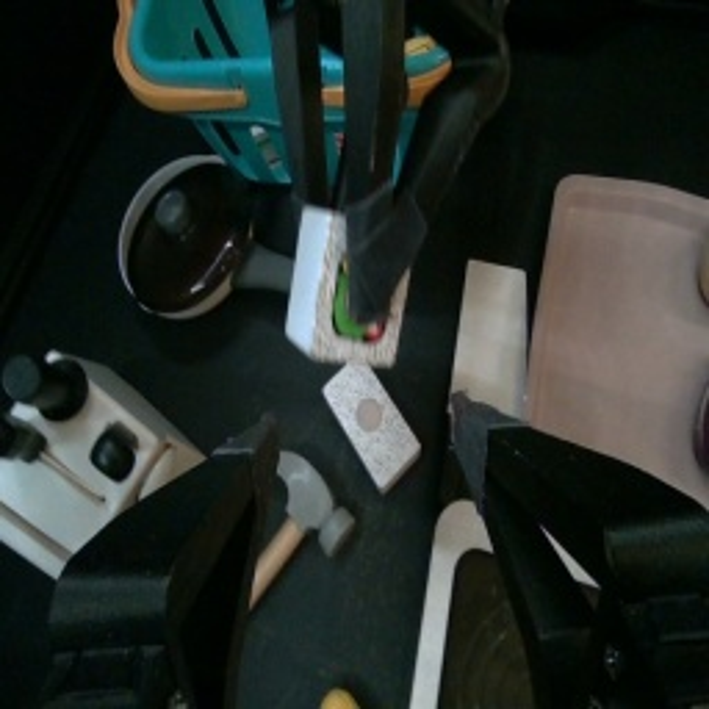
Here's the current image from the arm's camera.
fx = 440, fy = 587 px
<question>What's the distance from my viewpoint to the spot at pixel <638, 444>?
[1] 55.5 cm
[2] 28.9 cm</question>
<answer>[2] 28.9 cm</answer>
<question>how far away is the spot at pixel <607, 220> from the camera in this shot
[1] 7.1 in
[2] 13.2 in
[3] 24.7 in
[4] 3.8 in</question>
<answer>[2] 13.2 in</answer>
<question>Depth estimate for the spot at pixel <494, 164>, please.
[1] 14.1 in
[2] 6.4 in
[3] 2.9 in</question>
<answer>[1] 14.1 in</answer>
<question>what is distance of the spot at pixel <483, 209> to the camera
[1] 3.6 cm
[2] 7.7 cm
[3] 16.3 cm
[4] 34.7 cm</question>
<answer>[4] 34.7 cm</answer>
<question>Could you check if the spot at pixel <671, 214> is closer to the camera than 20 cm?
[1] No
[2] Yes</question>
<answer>[1] No</answer>
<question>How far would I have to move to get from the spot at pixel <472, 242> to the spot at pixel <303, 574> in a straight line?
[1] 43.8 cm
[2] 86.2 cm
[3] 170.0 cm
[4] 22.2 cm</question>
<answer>[4] 22.2 cm</answer>
